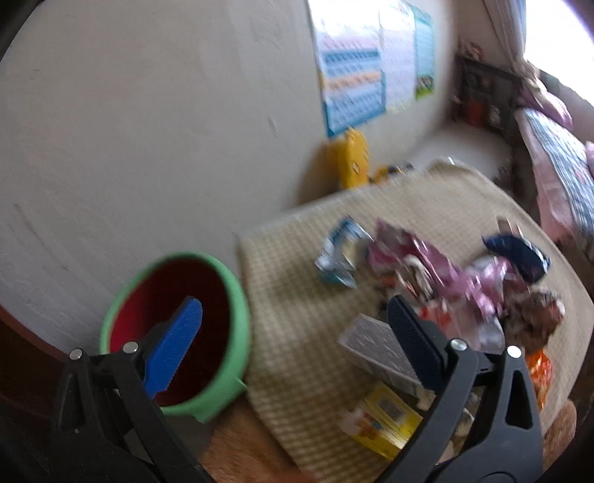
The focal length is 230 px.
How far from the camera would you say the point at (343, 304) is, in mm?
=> Roughly 265mm.
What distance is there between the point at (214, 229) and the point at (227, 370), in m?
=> Roughly 0.408m.
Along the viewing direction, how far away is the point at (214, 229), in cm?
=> Roughly 55.5cm.
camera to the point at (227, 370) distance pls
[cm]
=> Roughly 20.1cm.
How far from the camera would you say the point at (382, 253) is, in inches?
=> Roughly 11.1in.
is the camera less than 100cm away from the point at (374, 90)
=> Yes.
